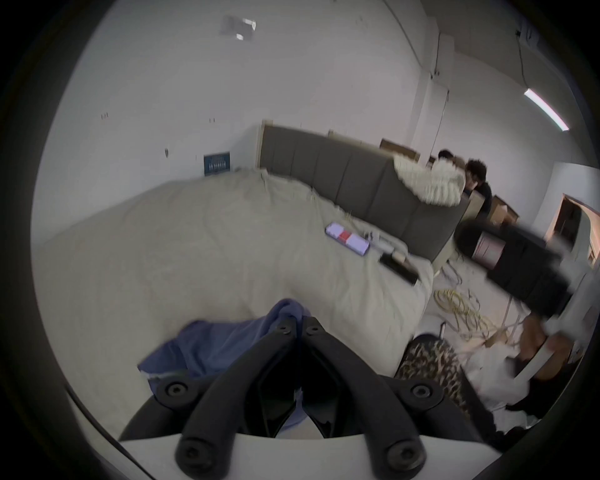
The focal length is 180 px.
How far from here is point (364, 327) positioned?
363mm

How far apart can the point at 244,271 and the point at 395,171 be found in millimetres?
571

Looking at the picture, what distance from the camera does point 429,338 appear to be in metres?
0.301

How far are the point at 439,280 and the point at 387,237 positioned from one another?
1.121m

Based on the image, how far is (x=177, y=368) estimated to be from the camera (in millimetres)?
201

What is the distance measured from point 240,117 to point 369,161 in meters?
0.845

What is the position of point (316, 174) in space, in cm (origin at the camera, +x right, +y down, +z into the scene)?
(7.3, -30.3, 77.2)

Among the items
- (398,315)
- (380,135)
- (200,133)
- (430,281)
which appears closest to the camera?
(398,315)

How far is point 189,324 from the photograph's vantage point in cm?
28.2

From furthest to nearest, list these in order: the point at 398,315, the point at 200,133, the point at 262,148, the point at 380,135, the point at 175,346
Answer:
1. the point at 380,135
2. the point at 262,148
3. the point at 200,133
4. the point at 398,315
5. the point at 175,346

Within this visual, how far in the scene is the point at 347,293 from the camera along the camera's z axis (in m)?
0.433

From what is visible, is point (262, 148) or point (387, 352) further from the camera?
point (262, 148)

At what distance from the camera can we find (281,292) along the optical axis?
401 mm

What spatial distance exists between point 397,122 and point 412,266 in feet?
11.478

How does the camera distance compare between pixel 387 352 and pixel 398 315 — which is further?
pixel 398 315

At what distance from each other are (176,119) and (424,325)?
1.888 meters

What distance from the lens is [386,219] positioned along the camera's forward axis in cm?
61.2

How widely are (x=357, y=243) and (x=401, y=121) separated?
3.674 meters

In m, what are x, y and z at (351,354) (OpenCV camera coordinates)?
(0.022, 0.050, 0.066)

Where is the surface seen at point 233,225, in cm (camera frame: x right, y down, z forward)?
(-22.1, -5.1, 55.3)

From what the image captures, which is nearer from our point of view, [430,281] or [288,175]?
[430,281]

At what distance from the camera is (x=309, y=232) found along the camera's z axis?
590 mm

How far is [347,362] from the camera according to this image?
0.060 meters
